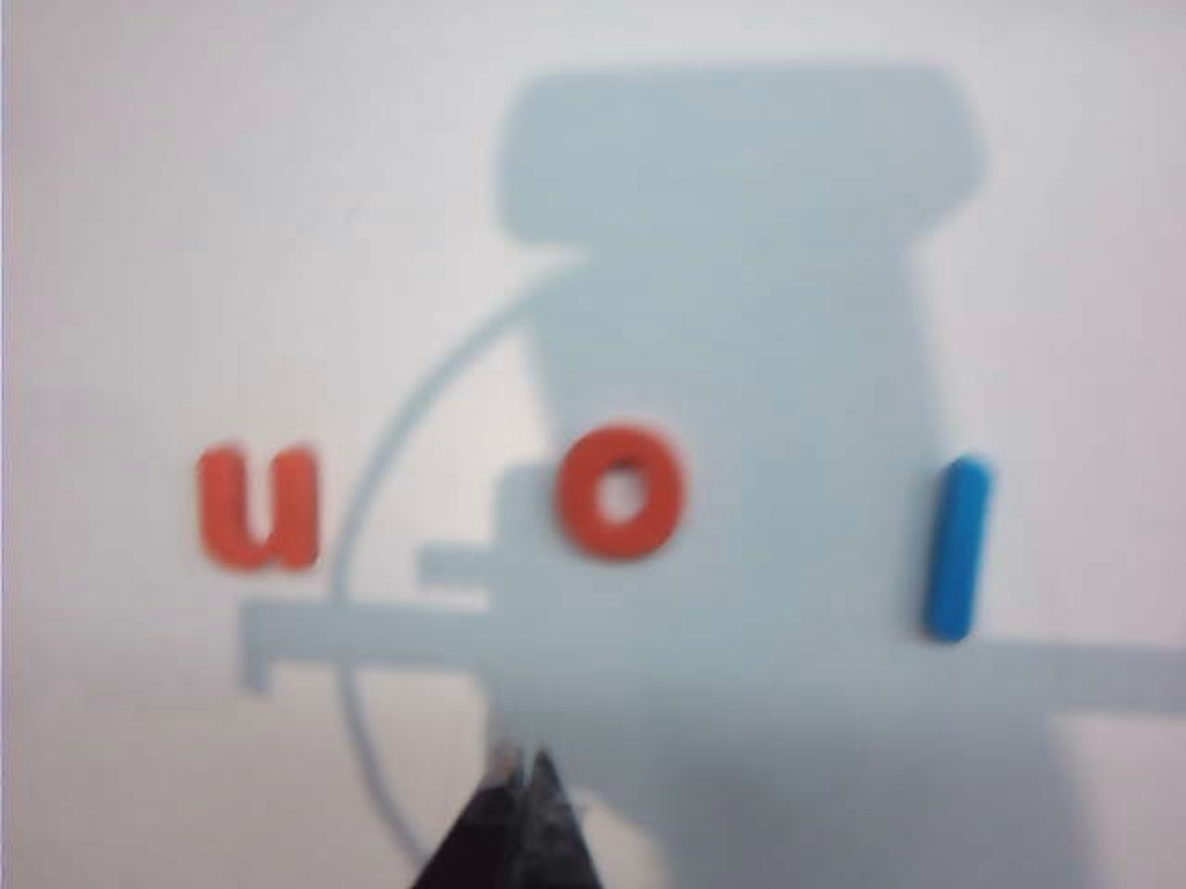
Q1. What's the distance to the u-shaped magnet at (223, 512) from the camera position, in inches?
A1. It's about 6.5 in away.

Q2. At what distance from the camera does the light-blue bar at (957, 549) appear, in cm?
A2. The camera is 15.2 cm from the light-blue bar at (957, 549).

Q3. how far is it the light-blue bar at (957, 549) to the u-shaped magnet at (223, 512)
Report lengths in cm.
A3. approx 13.9 cm

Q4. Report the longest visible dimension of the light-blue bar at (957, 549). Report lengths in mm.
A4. Maybe 34 mm.

